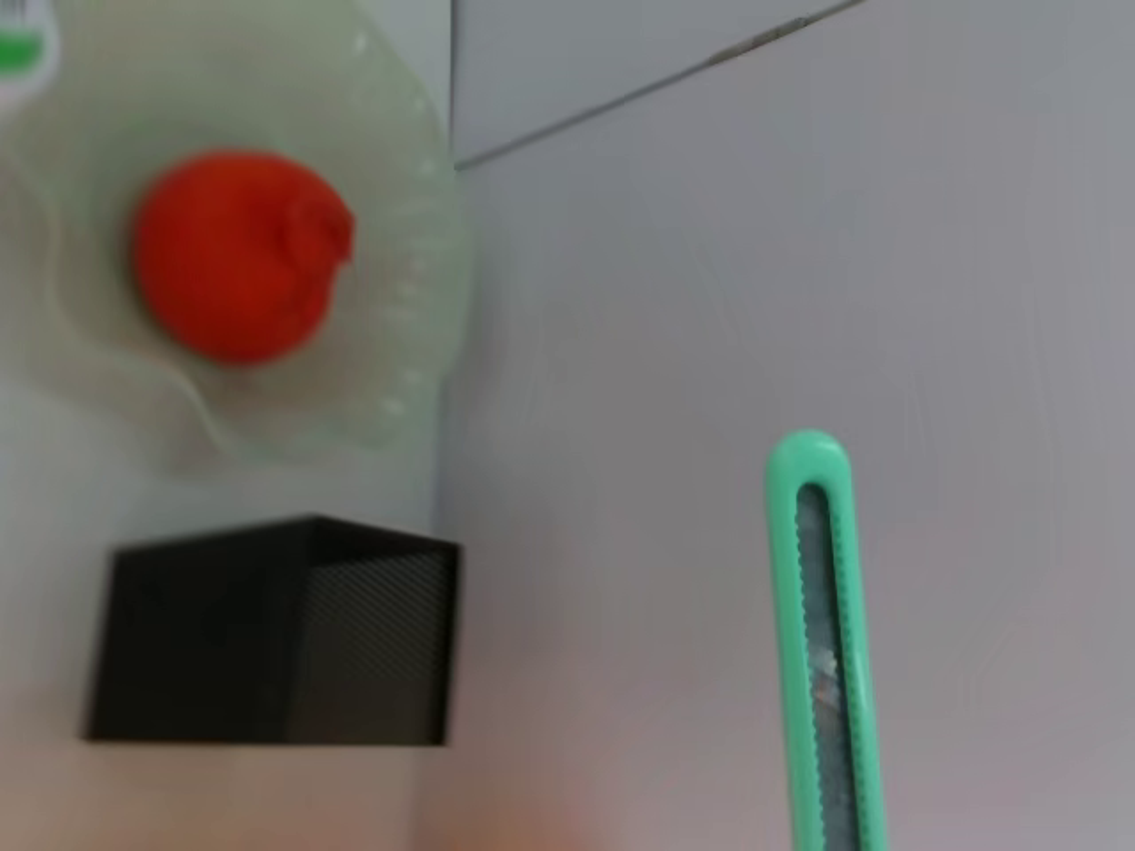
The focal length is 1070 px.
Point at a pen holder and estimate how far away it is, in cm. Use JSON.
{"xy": [275, 632], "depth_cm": 32.9}
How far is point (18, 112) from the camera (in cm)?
38.8
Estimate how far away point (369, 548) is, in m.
0.37
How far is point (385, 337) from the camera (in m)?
0.49
